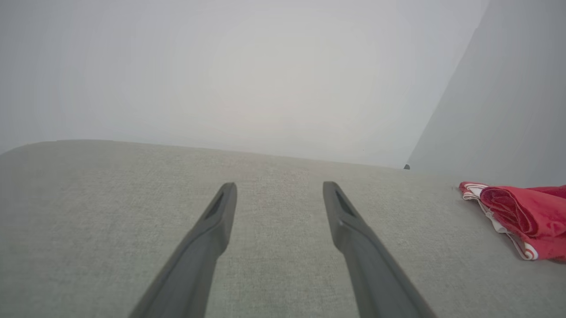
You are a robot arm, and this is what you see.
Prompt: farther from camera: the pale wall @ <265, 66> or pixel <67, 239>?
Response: pale wall @ <265, 66>

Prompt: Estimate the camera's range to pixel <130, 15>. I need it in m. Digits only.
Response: 0.395

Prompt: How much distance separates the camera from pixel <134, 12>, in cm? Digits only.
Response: 39.2

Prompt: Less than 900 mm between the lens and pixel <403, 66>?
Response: yep

